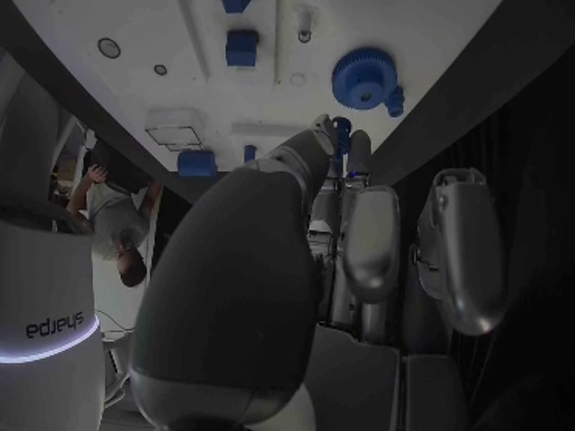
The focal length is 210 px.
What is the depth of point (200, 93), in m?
0.201
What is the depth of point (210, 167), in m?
0.315
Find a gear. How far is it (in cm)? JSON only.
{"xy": [364, 79], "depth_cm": 15.8}
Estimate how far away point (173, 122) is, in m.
0.218
